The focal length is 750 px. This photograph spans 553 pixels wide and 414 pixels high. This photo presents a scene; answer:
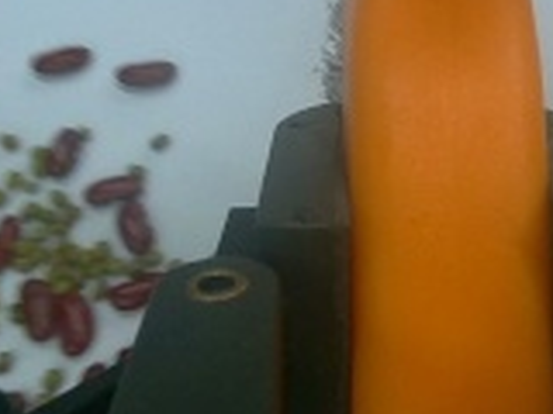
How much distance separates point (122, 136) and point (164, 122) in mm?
13

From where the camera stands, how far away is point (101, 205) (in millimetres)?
217

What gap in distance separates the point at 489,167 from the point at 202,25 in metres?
0.190

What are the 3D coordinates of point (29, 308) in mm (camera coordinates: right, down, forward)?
(-63, 26, 206)

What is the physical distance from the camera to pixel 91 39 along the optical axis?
0.796 ft

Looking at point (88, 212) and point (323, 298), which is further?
point (88, 212)

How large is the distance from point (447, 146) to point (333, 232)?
0.015m

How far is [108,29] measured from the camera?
0.800 feet

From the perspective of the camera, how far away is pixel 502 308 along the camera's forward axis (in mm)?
70

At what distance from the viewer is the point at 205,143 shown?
22.5 centimetres

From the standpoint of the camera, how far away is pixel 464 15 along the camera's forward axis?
6.6cm

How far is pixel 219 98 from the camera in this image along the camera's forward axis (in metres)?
0.231

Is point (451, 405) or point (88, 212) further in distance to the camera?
point (88, 212)

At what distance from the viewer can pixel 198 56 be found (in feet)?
0.781

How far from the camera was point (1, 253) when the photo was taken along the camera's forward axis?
213mm

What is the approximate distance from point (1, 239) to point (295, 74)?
96mm

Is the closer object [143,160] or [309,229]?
[309,229]

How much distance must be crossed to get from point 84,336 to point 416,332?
0.145 metres

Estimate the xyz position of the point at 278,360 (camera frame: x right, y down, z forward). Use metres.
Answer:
(0.000, 0.013, 0.063)

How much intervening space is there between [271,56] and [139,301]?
3.38 inches

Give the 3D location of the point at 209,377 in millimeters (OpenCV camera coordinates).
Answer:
(-5, 13, 61)
